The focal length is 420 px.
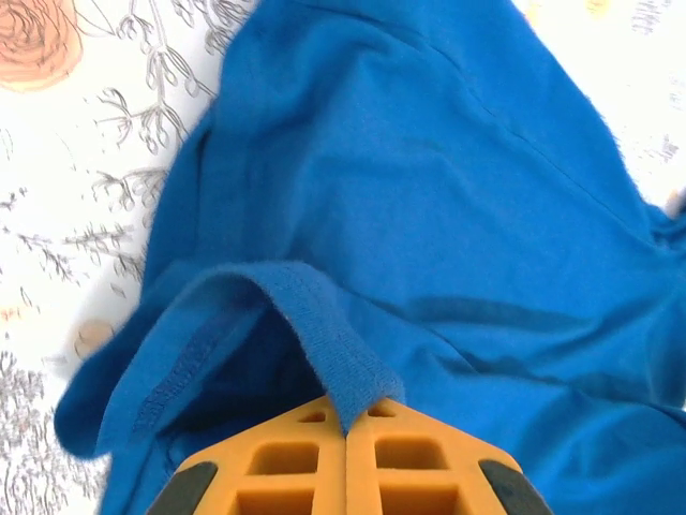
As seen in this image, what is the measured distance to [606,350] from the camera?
327 mm

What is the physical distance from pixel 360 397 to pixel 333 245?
0.367 ft

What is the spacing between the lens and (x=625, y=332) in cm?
33.4

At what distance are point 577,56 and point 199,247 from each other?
0.245 metres

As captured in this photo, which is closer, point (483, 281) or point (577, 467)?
point (483, 281)

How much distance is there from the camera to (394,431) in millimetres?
72

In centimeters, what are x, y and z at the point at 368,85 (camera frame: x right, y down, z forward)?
(1.2, -6.8, 16.7)

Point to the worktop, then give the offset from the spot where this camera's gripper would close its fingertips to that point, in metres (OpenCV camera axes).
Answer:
(64, 129), offset (-0.091, -0.077, 0.043)

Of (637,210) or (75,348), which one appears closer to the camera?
(75,348)

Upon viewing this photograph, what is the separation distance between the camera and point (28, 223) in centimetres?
13.8

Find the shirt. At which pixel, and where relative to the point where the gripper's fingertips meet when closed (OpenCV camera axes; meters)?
[430,214], offset (0.045, -0.057, 0.121)

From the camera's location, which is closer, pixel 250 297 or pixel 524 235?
pixel 250 297

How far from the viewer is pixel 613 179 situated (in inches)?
10.98

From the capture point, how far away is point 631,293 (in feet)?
1.099

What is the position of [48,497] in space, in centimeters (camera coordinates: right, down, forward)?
(-11.2, 9.3, 16.2)

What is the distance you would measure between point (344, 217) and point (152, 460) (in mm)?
128

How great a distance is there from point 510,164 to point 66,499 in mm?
262

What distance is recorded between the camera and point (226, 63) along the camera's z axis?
14.7cm

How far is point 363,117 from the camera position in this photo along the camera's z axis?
0.556ft
